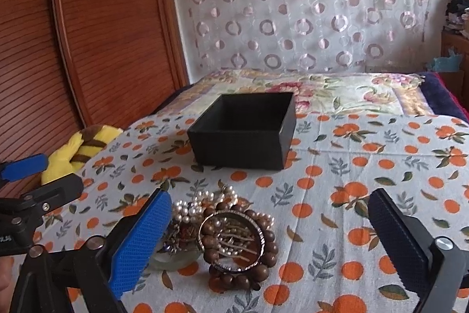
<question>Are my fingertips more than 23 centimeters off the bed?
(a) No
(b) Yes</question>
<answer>a</answer>
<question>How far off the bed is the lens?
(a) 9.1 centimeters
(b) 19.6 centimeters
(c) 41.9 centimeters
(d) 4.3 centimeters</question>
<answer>b</answer>
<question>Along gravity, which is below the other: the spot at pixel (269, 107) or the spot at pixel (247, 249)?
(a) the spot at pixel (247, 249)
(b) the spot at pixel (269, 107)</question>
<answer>a</answer>
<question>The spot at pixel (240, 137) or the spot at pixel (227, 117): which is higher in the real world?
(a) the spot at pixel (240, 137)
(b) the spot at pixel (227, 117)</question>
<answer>a</answer>
